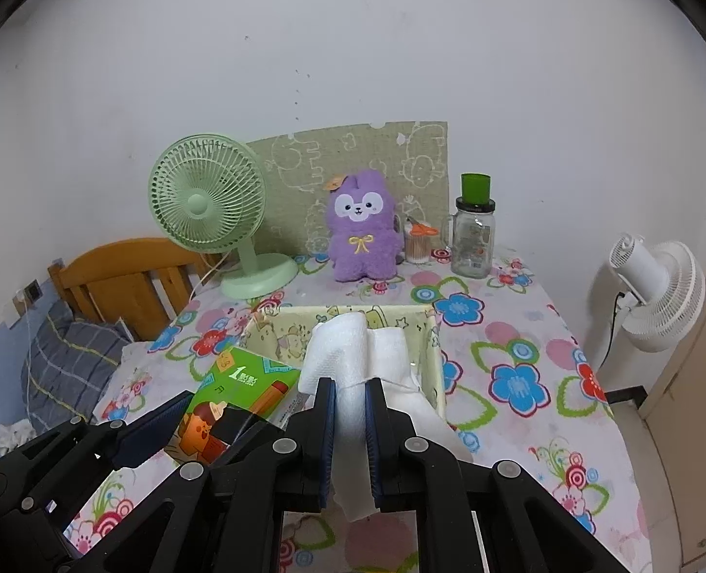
Input: Judge whether the point at (392, 331) lies more than 10 cm away from the camera.
Output: yes
Input: Give the depth of the point at (373, 168) relative to the camera. Give it in cm. A rough figure will do.
Output: 59 cm
Input: Tell me how far into the scene the point at (136, 416) sits, measured from the camera. Give it in cm. A rough figure will do.
Output: 31 cm
Input: Does the folded white paper towel located at (345, 353) fall at a range of less than 5 cm from the camera?
Output: no
Input: distance camera the flowered tablecloth located at (520, 368)
Give it in cm. A rough figure will do.
Output: 33 cm
Input: Let me check the distance from the point at (578, 274) to the flowered tablecloth located at (520, 368). Give it in cm. A rough figure will do.
Output: 51 cm
